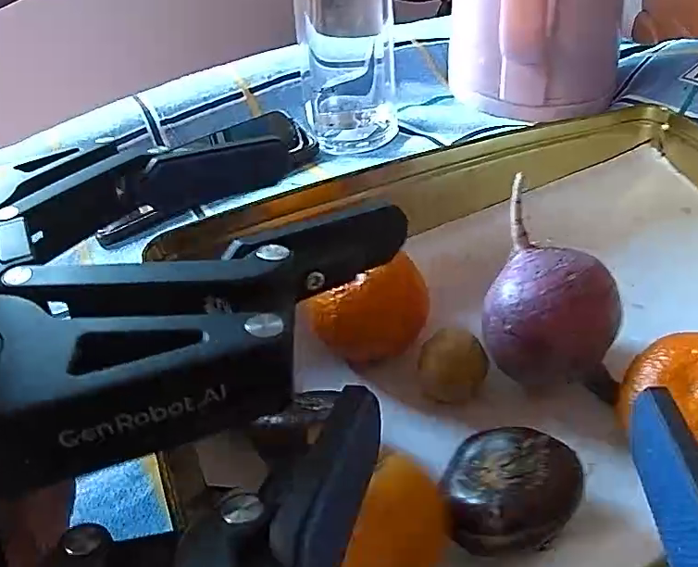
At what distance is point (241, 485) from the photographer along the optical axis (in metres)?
0.19

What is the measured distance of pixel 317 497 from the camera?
0.09 metres

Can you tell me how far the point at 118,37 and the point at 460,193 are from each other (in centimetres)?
130.9

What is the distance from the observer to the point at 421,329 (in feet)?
0.71

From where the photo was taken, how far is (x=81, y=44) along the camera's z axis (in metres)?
1.18

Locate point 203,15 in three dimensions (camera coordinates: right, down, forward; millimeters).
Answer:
(-454, -734, 1459)

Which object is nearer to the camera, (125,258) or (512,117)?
(125,258)

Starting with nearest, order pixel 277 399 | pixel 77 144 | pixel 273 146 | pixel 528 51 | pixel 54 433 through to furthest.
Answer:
pixel 54 433, pixel 277 399, pixel 273 146, pixel 528 51, pixel 77 144

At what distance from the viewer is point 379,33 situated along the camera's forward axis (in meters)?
0.34

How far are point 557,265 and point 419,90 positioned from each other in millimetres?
301

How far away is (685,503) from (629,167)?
0.26 meters

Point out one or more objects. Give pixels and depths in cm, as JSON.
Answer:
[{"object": "purple radish", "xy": [550, 317], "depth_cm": 17.5}]

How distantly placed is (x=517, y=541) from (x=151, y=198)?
6.02 inches

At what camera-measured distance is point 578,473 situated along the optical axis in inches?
5.64

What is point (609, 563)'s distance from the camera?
14.4 cm

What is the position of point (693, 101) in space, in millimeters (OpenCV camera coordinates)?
(244, -134, 341)

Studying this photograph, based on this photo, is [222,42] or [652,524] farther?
[222,42]

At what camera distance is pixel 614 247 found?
0.832 ft
